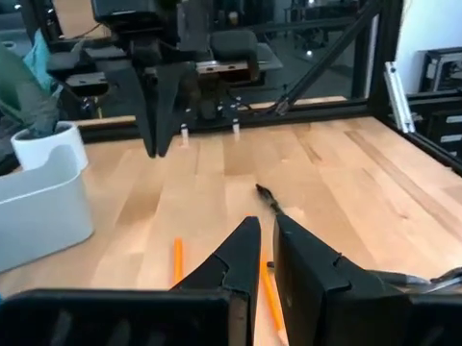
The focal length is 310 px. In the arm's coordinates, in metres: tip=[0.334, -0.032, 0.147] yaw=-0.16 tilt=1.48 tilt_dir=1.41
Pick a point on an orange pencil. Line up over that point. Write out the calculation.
Orange pencil: pixel (270, 297)
Spot straight below the gripper: below the picture
Gap right in the picture ≈ 0.007 m
Gap up in the picture ≈ 0.112 m
Picture right, in the arm's axes = (cos(yaw), sin(yaw)) = (cos(-0.16), sin(-0.16)) = (0.987, -0.159)
Picture up, in the arm's axes = (-sin(yaw), cos(yaw)) = (0.159, 0.987)
Move = gap right * picture right + gap up * picture up = 0.007 * (0.987, -0.159) + 0.112 * (0.159, 0.987) = (0.025, 0.109) m
Target = tip + move = (0.334, -0.032) + (0.025, 0.109) = (0.359, 0.077) m
Length of the move = sqrt(0.025^2 + 0.109^2) = 0.112 m
Lined up to begin with (within 0.02 m)? 0.112 >= 0.02, so no
